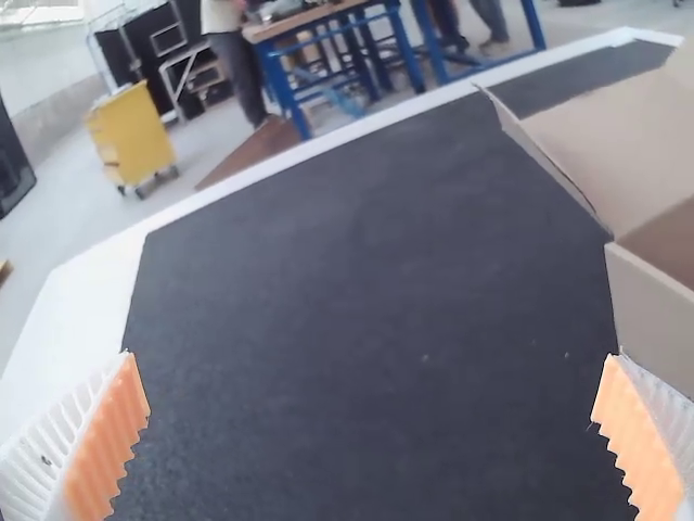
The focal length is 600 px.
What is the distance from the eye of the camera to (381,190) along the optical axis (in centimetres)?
73.4

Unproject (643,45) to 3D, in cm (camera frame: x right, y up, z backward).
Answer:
(51.7, 43.3, -96.0)

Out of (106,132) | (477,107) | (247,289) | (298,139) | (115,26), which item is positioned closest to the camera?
(247,289)

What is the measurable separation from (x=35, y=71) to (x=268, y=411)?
8.720m

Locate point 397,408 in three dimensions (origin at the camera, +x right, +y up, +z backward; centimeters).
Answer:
(1.6, -9.2, -39.4)

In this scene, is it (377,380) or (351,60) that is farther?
(351,60)

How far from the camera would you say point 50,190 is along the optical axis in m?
6.941

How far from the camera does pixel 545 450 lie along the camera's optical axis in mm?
317

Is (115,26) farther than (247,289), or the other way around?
(115,26)

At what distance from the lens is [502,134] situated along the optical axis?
0.763 metres

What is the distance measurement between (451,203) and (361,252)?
11.2 centimetres

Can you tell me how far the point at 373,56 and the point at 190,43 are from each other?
3540mm

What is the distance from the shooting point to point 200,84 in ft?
20.694

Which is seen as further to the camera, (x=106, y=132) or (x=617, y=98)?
(x=106, y=132)

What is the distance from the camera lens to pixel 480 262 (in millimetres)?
514

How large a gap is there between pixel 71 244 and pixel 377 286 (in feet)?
14.443

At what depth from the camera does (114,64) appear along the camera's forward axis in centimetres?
625.2

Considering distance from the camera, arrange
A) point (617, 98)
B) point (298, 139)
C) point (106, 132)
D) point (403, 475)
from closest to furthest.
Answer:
point (403, 475) → point (617, 98) → point (298, 139) → point (106, 132)

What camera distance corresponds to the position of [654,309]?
0.935ft

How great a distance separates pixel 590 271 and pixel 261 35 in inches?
102.78

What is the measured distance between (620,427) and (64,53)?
9271 millimetres

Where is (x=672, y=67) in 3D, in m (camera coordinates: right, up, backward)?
(0.243, 0.166, -0.403)

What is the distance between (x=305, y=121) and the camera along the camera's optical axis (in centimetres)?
306.7
